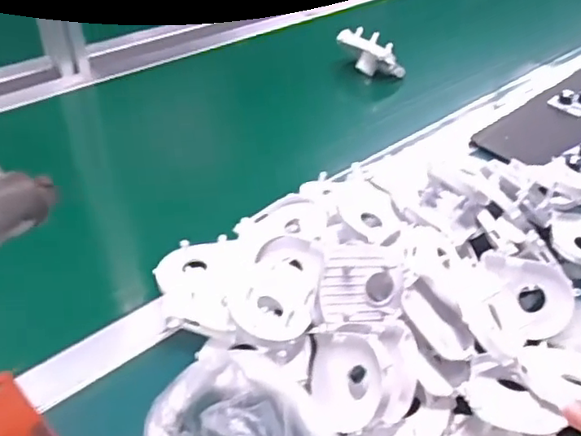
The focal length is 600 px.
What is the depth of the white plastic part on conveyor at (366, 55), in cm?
86.8
